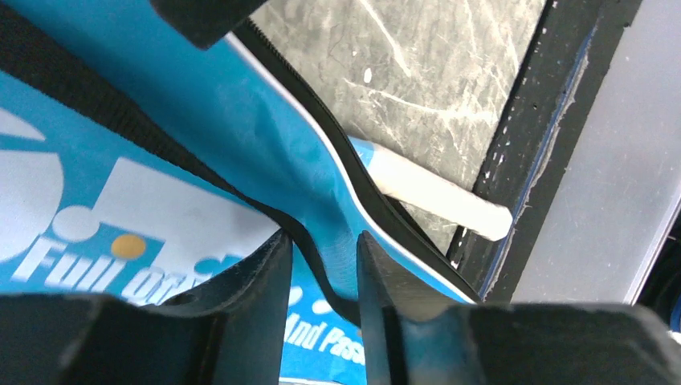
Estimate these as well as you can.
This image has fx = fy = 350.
If the wrist turned the camera away from the black strap at 36,60, would it be turning right or left?

Right

Which of the image's two halves, right or left, should you print if you want the black strap at 36,60 out of the print?

Right

To remove the part of the bag at 178,152 from the shot by discarding one half, right or left, which half goes?

Left

